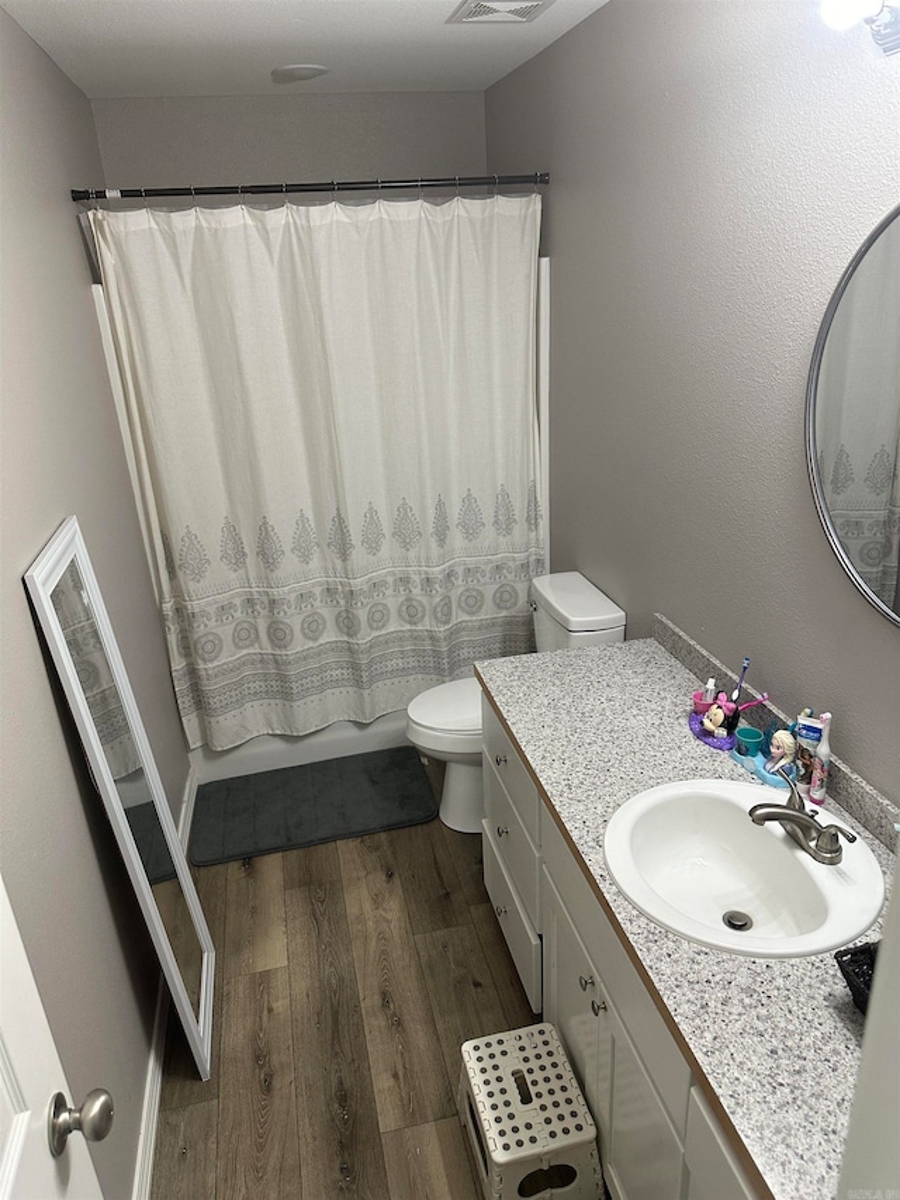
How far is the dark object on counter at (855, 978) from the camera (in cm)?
116.4
